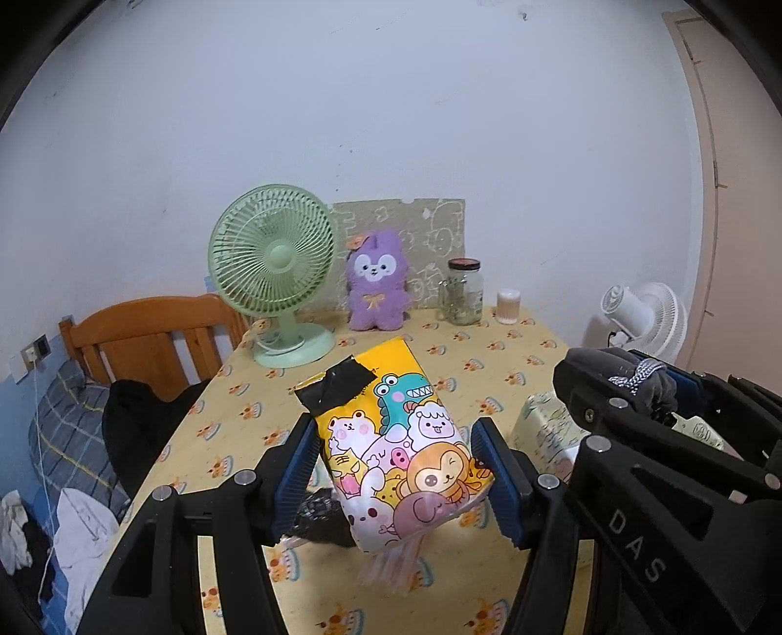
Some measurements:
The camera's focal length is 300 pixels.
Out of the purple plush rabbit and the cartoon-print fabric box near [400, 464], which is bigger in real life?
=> the purple plush rabbit
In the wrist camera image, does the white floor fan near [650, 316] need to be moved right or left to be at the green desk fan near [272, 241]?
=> left
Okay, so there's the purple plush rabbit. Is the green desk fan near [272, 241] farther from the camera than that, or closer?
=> closer
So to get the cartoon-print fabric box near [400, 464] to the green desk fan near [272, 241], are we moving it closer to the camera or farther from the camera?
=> farther
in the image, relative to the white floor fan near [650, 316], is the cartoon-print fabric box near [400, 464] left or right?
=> left
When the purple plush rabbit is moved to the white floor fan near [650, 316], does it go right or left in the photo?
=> right
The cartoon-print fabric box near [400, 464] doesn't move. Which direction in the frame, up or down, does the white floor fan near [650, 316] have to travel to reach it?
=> down
